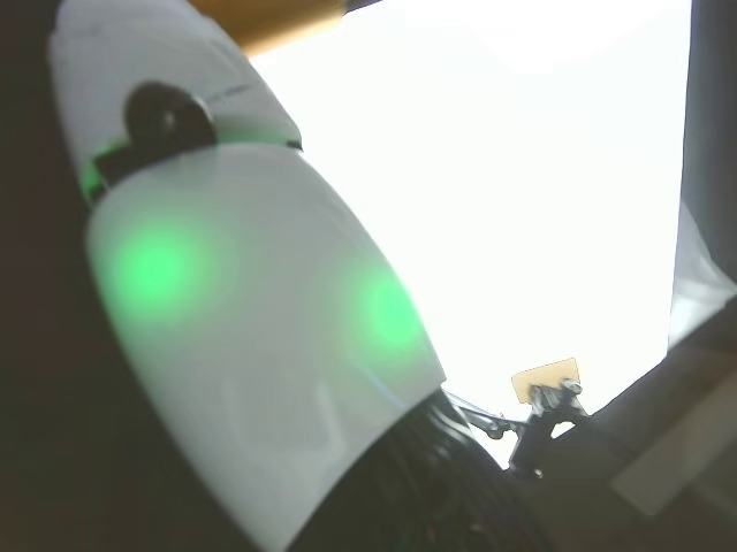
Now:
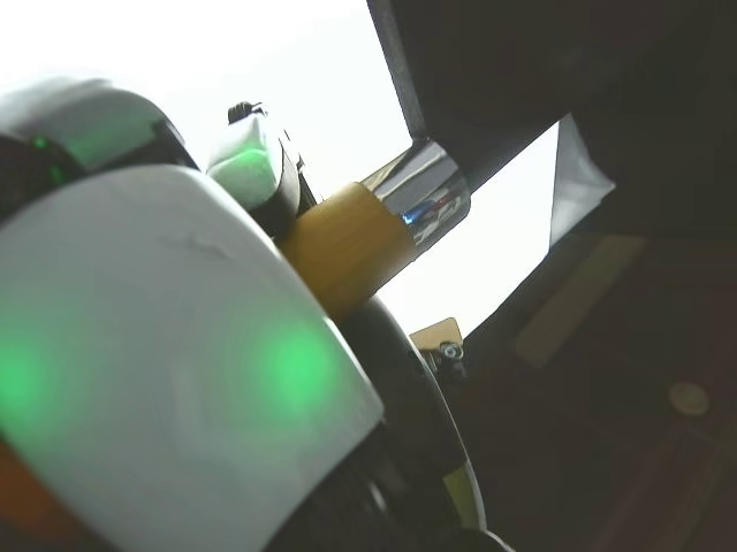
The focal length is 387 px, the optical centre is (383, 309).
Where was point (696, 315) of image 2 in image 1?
out of view
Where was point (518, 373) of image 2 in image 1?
[615, 519]
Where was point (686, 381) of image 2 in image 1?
out of view
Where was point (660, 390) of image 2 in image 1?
out of view
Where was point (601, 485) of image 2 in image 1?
out of view
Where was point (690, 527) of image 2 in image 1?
out of view
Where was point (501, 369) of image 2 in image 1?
[594, 511]
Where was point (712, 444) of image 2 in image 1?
out of view
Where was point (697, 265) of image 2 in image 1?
out of view
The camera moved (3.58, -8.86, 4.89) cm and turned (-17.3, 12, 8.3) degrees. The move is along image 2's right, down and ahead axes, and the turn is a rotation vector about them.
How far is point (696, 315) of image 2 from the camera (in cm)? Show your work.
Match in image 1: out of view, so can't triangulate
Depth by eye ≈ 191.6 cm
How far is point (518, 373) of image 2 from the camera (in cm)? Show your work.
Match in image 1: (615, 519)
Lens distortion: too large to triangulate
Depth by eye ≈ 208.2 cm
